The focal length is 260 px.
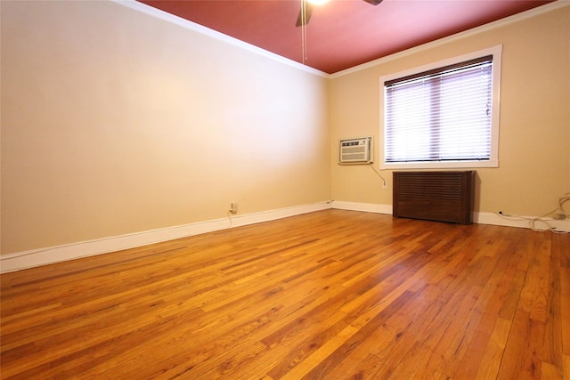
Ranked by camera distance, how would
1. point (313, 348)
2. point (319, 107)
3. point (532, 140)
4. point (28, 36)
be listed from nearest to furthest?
point (313, 348), point (28, 36), point (532, 140), point (319, 107)

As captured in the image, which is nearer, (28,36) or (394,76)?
(28,36)

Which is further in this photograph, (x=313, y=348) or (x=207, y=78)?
(x=207, y=78)

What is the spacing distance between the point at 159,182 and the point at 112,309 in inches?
62.7

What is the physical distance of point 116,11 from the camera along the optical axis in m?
2.44

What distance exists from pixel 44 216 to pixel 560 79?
5125 mm

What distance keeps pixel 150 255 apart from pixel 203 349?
1.52 meters

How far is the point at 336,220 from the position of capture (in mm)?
3686

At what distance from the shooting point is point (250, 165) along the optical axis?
357 cm

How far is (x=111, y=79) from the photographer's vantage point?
95.5 inches

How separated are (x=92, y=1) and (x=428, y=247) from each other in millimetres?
3754

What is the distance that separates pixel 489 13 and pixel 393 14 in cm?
108

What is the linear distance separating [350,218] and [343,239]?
1.20 meters

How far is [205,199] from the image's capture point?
3125 mm

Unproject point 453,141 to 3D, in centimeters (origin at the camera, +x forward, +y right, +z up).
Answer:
(344, 226, 66)

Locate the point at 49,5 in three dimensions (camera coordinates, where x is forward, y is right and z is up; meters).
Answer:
(2.11, -1.94, 1.51)

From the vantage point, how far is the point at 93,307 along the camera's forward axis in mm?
1424

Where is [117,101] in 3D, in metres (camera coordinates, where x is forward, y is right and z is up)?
(2.46, -1.61, 0.85)

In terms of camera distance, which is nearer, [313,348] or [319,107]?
[313,348]

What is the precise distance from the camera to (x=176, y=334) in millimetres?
1158

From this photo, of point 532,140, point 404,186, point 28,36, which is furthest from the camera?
point 404,186

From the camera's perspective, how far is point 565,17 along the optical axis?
2.65 m

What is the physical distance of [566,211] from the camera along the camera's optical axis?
271cm
